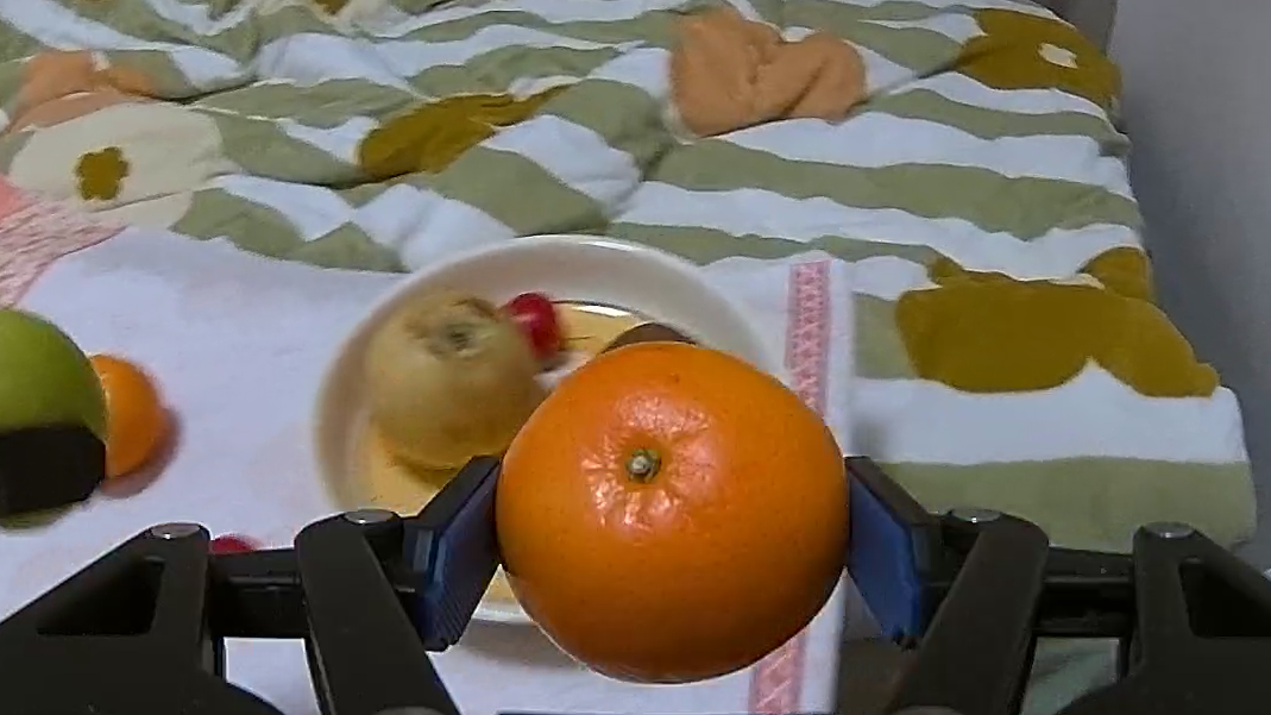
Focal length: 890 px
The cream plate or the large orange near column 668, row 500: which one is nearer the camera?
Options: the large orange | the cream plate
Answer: the large orange
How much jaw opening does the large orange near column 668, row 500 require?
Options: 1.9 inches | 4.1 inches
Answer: 1.9 inches
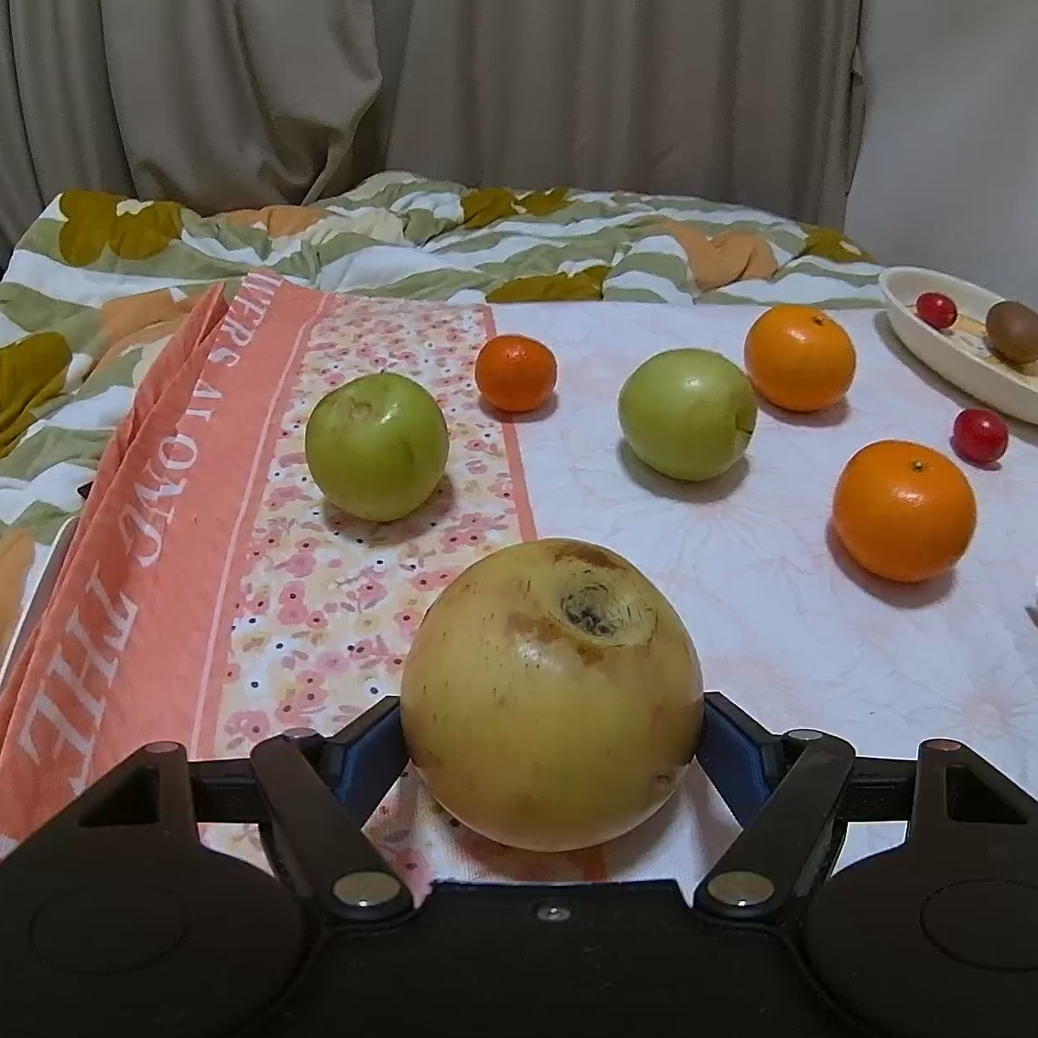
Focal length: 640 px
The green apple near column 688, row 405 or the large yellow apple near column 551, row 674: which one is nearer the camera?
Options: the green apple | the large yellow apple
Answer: the large yellow apple
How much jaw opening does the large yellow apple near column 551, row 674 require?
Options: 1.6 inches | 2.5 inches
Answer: 2.5 inches
